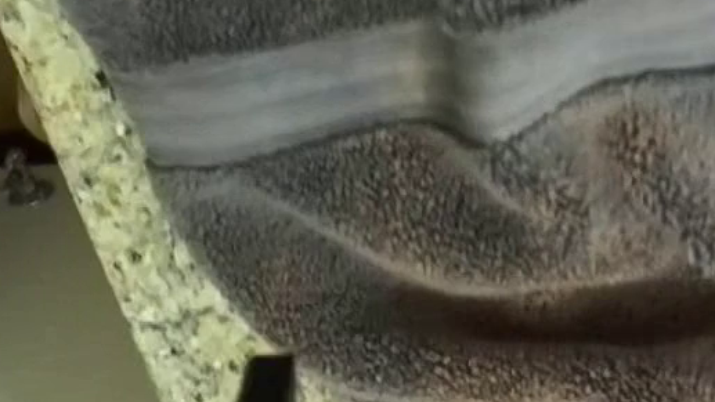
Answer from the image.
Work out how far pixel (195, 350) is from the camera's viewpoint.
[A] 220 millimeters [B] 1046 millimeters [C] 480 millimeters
C
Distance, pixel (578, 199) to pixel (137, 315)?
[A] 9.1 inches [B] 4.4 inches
A
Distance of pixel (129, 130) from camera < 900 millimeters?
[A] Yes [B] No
A
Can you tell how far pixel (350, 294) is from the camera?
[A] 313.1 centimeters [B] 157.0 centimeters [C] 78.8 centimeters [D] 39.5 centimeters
D
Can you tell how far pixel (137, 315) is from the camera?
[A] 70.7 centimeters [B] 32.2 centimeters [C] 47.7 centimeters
C
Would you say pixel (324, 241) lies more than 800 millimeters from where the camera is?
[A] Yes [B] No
B
